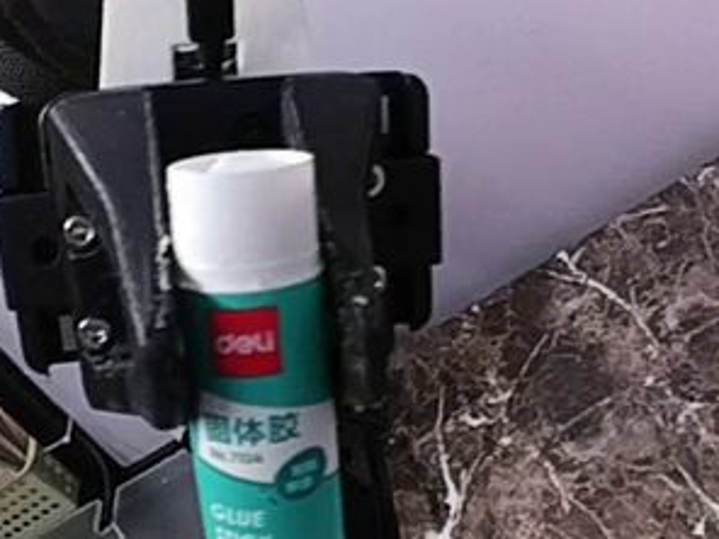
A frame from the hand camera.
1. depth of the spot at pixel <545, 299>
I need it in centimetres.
Around 63.8 cm
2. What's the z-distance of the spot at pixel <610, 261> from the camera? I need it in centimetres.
Around 62.8 cm
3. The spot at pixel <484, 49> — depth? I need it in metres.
Around 0.625 m
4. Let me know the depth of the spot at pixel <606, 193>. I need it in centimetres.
Around 69.1 cm
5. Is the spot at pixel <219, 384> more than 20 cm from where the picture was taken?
No
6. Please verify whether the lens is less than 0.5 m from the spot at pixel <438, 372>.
No
